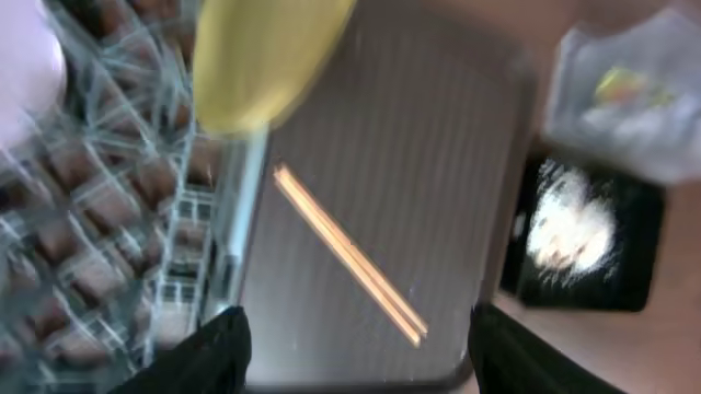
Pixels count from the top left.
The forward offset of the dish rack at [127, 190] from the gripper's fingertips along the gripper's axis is 16.5 cm.
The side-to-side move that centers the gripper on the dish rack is 16.6 cm left.
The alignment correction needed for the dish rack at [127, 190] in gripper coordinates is 16.6 cm left and 3.8 cm down.
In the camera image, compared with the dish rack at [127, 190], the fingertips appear lower.
